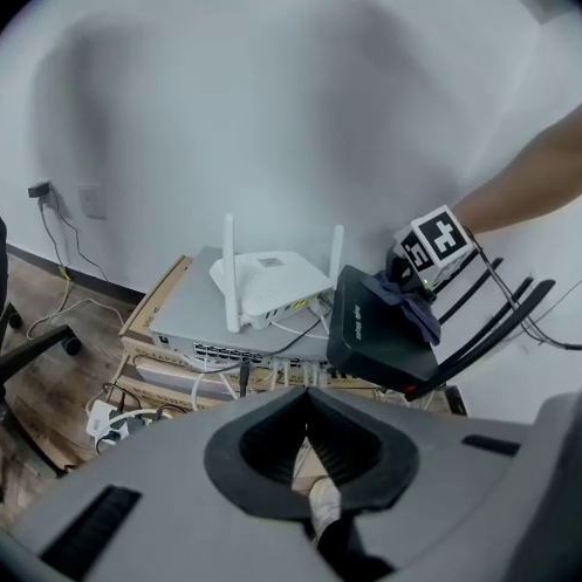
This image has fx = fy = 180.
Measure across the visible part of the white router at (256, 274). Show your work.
Physical span: about 20.7 cm
Edge pixels: (210, 270), (335, 283)
Span in the image = sqrt((335 - 210)^2 + (283 - 270)^2) = 126 px
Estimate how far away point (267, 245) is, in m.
0.39
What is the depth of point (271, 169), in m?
0.28
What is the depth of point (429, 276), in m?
0.21
